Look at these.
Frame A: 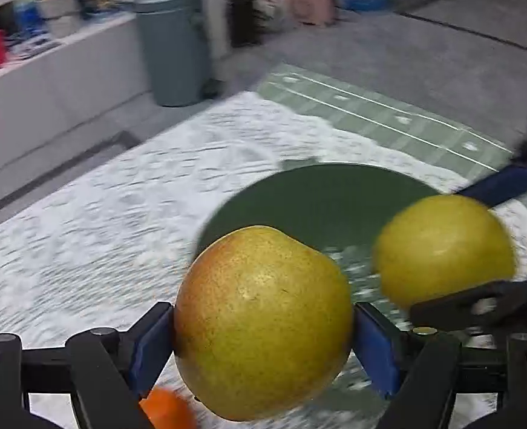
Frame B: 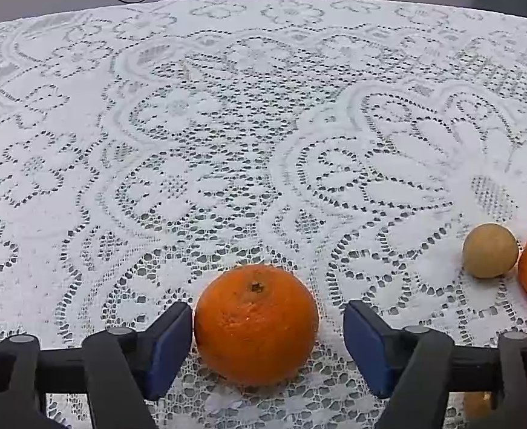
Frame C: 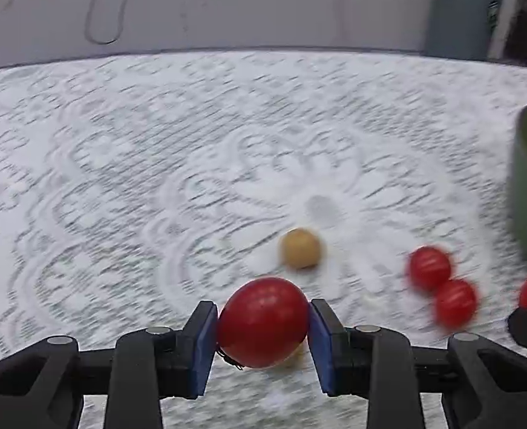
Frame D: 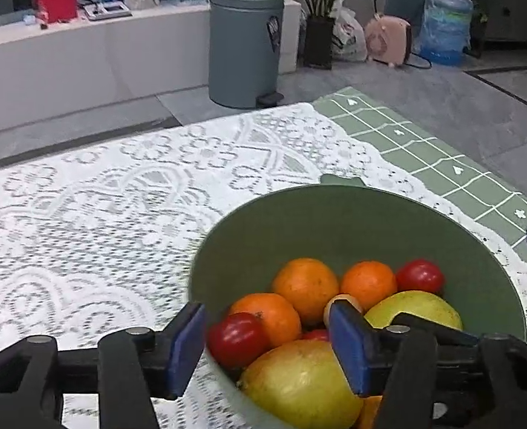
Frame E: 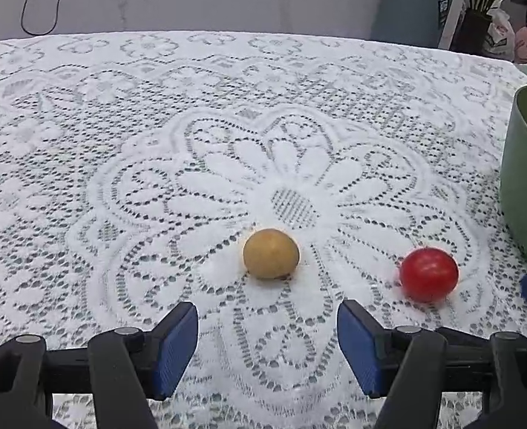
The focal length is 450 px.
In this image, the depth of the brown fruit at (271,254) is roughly 218mm.
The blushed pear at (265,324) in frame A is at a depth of 118mm.
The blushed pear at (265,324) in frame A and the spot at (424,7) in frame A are 2612mm apart.
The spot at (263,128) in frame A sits 559mm from the camera.
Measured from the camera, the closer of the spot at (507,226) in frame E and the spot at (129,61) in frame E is the spot at (507,226) in frame E.
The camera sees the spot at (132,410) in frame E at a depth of 70mm.
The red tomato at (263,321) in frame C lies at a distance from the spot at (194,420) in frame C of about 108mm.
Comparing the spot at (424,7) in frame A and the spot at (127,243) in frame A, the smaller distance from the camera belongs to the spot at (127,243) in frame A.
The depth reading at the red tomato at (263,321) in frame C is 140mm.
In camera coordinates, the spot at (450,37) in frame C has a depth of 1398mm.
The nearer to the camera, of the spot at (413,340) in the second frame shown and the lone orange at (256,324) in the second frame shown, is the spot at (413,340) in the second frame shown.
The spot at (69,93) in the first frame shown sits 1440mm from the camera.
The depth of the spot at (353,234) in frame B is 215mm.
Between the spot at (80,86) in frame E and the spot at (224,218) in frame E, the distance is 201mm.
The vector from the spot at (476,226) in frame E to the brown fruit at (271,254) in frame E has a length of 156mm.
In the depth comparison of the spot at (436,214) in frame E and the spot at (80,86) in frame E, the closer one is the spot at (436,214) in frame E.
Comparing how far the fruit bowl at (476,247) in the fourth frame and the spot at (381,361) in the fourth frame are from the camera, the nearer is the spot at (381,361) in the fourth frame.
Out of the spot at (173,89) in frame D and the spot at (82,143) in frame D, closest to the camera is the spot at (82,143) in frame D.
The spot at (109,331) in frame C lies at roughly 249mm from the camera.
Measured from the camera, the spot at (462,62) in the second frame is 345mm away.
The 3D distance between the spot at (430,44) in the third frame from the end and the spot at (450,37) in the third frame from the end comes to 115mm.
